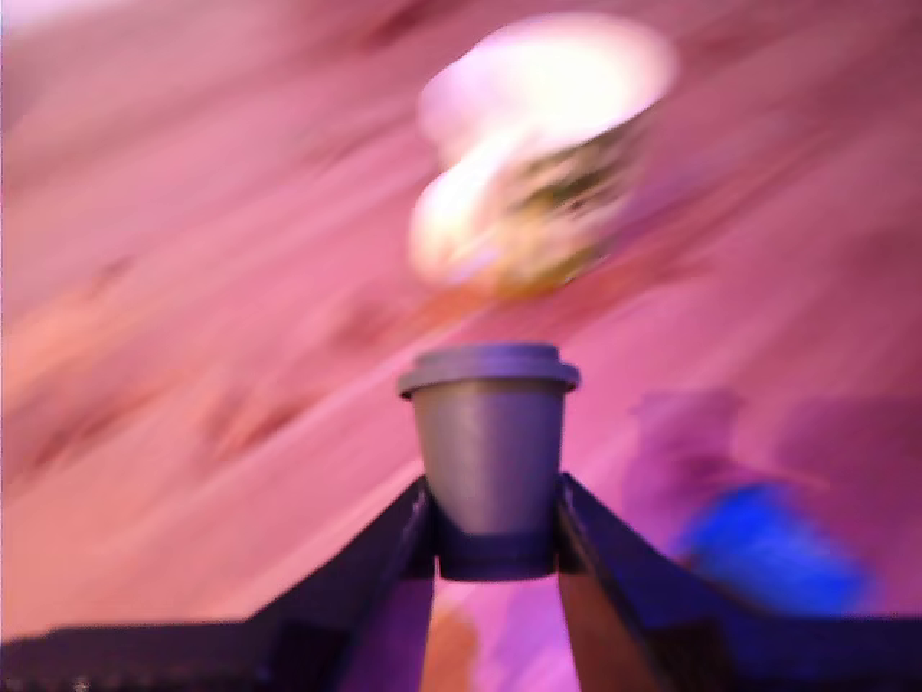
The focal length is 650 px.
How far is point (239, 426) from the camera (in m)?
0.264
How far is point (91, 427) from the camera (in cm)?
26.7
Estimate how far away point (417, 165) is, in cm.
36.8
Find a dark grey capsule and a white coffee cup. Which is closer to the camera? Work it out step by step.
Dark grey capsule: at (490, 449), depth ≈ 10.7 cm
White coffee cup: at (542, 143), depth ≈ 23.8 cm
Compare the depths: 10.7 < 23.8
Answer: dark grey capsule
